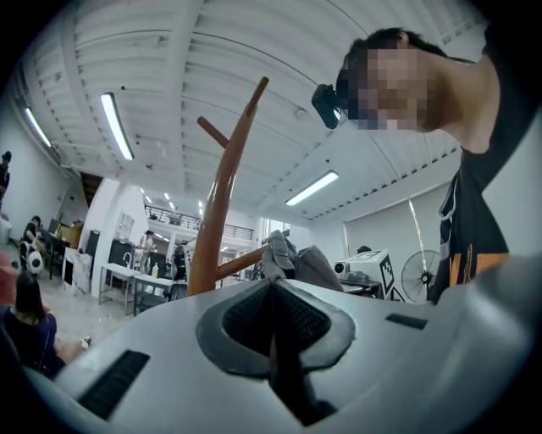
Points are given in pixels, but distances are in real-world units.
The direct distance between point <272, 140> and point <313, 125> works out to 1.9 ft.
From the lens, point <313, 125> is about 4.5 ft away.
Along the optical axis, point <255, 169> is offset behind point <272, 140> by 2.0 ft.
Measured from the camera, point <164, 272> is 7.1 ft away.
